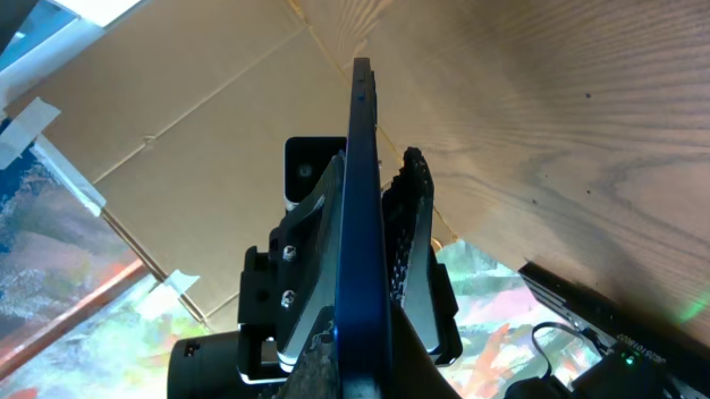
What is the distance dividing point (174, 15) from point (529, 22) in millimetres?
733

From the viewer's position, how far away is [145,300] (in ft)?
2.673

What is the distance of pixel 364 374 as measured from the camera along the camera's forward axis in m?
0.064

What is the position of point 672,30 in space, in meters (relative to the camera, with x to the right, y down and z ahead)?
(0.135, -0.072, 0.156)

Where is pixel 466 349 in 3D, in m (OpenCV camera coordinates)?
(0.294, 0.395, 0.967)

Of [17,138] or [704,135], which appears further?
[17,138]

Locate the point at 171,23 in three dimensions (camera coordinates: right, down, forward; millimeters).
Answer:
(-367, -354, 726)

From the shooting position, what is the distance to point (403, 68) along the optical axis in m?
0.459

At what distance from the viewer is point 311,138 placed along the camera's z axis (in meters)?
0.217

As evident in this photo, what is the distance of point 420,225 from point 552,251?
0.373 metres

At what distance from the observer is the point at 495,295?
0.952 meters

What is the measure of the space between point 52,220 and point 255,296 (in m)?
0.824

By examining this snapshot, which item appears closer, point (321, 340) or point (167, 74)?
point (321, 340)

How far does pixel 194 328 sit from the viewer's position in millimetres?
840

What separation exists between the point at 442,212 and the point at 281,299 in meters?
0.696

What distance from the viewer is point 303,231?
0.525 feet

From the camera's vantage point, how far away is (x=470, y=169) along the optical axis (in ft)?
1.595

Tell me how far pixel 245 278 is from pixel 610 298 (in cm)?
37.0

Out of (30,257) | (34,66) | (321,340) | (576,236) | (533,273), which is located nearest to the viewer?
(321,340)

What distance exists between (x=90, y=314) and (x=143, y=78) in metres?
0.532

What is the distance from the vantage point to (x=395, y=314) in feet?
0.270

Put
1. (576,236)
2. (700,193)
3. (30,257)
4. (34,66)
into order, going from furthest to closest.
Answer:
1. (30,257)
2. (34,66)
3. (576,236)
4. (700,193)
